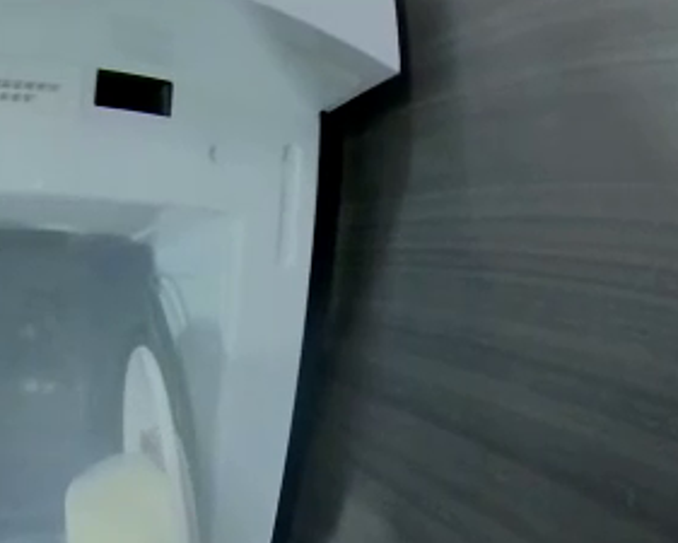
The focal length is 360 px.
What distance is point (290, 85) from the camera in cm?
11.9

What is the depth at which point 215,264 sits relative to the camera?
0.413ft

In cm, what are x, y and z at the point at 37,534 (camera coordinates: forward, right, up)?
(21.0, -28.6, -25.2)

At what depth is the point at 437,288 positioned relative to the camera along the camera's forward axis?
0.117m

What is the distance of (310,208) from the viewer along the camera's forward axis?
0.435ft

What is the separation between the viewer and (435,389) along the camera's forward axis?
110mm

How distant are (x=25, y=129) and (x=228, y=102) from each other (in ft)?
0.194

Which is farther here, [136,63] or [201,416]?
[201,416]

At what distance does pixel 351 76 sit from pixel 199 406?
12.6 cm

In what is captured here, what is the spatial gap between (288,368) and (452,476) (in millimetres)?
65

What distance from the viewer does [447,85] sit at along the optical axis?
123 mm

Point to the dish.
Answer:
[119, 524]

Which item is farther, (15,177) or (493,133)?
(493,133)

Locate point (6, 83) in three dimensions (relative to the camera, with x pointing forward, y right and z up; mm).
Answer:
(70, -78, 57)

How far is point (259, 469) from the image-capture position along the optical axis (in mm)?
125

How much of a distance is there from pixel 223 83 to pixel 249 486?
14.1 centimetres

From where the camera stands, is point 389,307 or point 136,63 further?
point 389,307

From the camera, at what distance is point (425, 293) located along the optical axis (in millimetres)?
119
